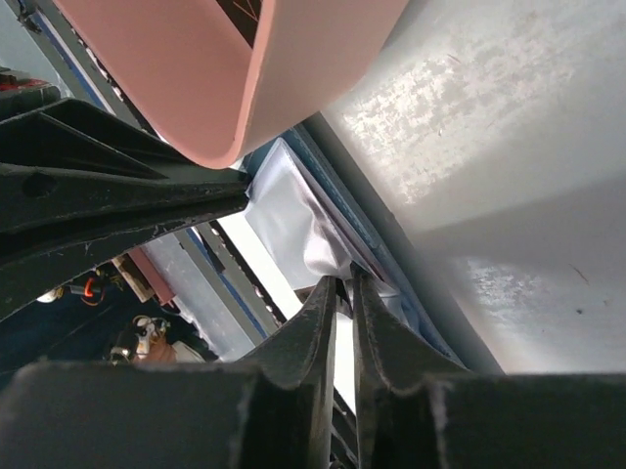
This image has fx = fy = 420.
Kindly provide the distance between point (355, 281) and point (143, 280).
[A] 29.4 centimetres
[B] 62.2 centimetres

B

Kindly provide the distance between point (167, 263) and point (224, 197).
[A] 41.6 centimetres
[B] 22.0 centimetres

A

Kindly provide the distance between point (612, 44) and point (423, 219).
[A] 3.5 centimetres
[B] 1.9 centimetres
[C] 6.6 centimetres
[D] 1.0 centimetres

C

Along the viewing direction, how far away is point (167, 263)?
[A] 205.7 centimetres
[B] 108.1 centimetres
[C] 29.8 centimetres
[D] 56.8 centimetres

D

